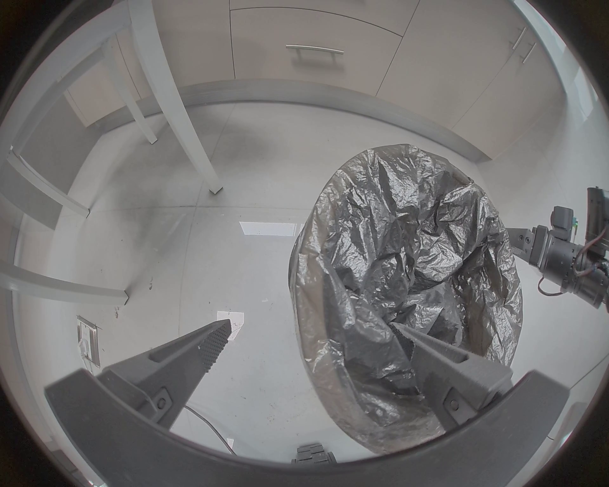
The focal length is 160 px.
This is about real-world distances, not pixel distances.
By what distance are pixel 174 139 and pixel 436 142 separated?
3.633 feet

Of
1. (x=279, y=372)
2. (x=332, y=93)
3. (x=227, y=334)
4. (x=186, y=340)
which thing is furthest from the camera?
(x=332, y=93)

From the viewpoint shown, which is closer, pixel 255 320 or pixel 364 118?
pixel 255 320

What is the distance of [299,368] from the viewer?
258 mm

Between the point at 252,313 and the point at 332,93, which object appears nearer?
the point at 252,313

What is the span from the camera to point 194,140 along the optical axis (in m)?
0.21

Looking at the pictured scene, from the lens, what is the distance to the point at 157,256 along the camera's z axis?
10.95 inches

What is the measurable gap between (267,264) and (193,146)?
9.83 inches

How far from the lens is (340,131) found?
18.58 inches

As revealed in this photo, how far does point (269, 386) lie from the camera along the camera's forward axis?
238 millimetres

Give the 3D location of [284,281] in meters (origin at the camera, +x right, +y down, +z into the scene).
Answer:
(-0.037, 0.074, 0.305)

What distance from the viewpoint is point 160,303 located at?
0.25 metres

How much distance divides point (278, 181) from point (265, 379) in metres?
0.42

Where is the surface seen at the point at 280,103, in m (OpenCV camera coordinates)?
(-0.087, -0.511, 0.487)

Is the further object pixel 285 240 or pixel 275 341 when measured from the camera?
pixel 285 240

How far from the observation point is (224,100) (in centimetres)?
45.5

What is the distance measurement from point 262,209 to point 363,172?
0.28 meters

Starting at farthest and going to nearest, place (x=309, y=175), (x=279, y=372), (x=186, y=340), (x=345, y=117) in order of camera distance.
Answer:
(x=345, y=117), (x=309, y=175), (x=279, y=372), (x=186, y=340)

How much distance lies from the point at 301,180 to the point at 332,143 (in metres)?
0.18

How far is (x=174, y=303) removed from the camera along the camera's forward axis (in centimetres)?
25.7

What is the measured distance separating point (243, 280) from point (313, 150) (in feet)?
1.26

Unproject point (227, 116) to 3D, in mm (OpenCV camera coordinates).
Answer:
(-257, -424, 434)

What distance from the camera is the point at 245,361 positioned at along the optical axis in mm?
248
